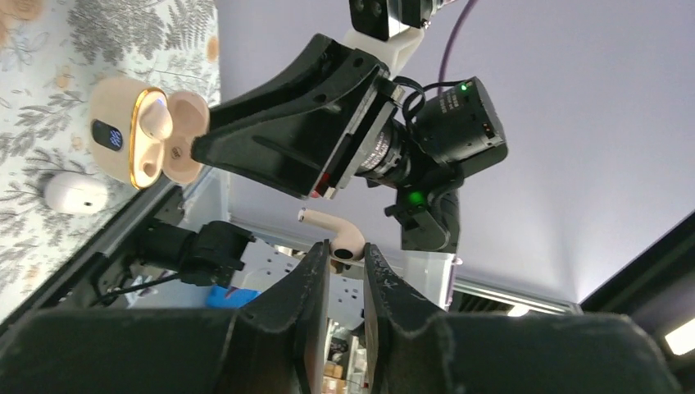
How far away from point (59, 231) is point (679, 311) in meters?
2.509

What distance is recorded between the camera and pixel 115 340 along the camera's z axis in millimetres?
32

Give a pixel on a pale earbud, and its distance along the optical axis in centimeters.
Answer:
[338, 233], 14.4 centimeters

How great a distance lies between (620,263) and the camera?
804 mm

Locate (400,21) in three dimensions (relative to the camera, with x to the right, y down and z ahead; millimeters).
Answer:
(34, -119, 233)

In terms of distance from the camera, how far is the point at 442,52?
59.6 cm

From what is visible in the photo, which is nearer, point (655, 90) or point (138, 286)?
point (138, 286)

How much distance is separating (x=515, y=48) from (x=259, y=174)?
0.526m

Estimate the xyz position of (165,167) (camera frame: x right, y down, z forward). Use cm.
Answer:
(-10.2, -1.9, 19.5)

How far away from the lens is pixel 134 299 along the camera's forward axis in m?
0.520

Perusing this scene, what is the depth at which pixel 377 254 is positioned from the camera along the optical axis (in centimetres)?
11.9

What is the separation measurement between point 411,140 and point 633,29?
476mm

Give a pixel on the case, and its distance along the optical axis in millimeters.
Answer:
[147, 135], 171 millimeters

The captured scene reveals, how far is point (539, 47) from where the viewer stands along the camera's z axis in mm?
557

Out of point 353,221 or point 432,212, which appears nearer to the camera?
point 432,212

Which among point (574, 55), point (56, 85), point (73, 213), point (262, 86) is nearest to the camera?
point (262, 86)

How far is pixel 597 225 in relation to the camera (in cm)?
74.8

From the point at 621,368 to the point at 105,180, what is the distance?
484mm

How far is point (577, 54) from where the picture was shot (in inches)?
21.70
